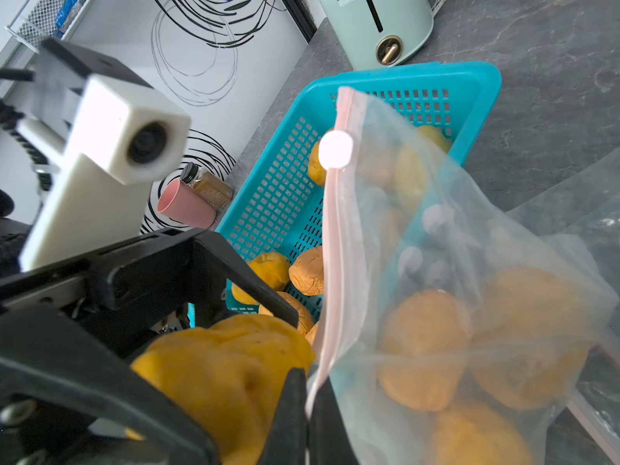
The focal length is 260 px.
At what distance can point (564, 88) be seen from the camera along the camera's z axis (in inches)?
10.88

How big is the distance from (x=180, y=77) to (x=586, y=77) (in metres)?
0.689

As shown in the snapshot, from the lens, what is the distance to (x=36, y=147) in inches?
3.83

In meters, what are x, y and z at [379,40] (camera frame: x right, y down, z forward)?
(0.104, -0.270, 0.391)

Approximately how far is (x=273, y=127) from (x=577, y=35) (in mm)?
500

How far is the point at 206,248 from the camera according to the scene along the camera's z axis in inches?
6.06

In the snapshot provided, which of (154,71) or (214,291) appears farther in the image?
(154,71)

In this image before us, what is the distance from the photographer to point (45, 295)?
0.101 metres

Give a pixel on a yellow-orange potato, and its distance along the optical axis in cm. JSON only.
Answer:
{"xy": [231, 374], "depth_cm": 9.6}

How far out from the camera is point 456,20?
40.3cm

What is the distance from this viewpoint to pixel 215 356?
10.0cm

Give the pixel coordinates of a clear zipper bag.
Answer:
(465, 301)

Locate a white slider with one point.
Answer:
(336, 148)

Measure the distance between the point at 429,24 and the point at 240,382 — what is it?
50.0 cm

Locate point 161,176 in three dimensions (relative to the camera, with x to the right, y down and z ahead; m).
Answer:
(-0.064, -0.022, 0.111)

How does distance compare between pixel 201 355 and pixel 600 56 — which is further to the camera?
pixel 600 56

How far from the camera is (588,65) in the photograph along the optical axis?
0.273 m

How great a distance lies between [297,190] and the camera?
16.38 inches

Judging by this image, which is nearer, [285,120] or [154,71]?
[285,120]

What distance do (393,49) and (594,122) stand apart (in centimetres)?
25.7
